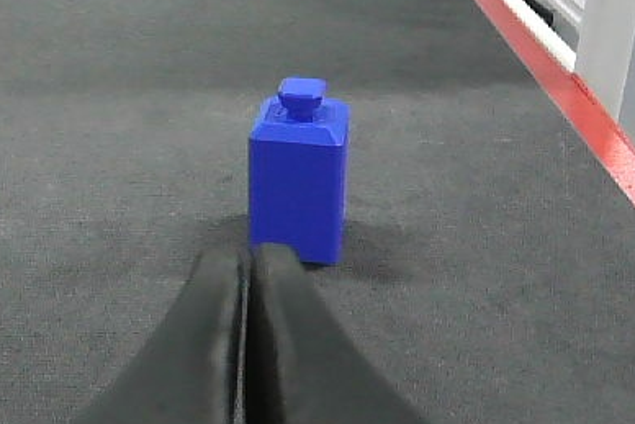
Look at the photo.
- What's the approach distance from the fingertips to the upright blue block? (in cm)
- 25.0 cm
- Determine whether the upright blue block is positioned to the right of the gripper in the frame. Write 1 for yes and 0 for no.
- 1
